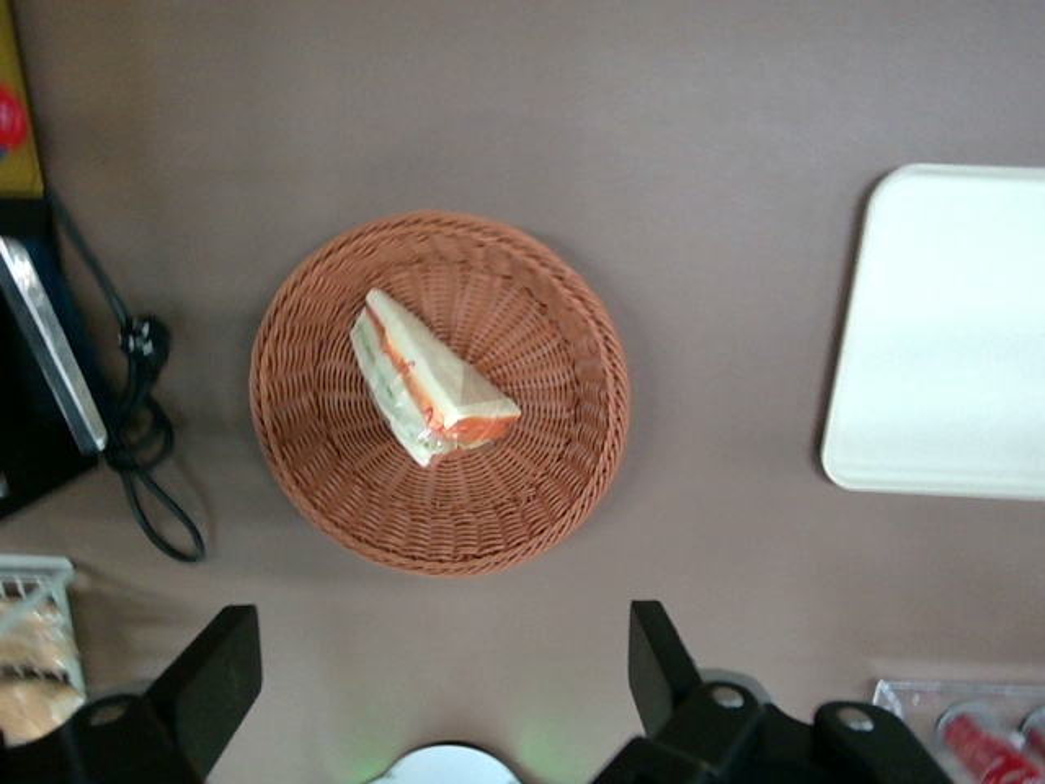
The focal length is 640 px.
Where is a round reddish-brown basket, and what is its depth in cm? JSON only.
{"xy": [547, 474], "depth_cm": 54.3}
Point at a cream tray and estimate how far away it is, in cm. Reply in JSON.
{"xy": [956, 327], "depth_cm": 51.0}
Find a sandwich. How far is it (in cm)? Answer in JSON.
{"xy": [428, 384], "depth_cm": 43.1}
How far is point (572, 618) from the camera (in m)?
0.602
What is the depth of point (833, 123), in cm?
46.8
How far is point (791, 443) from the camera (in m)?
0.544
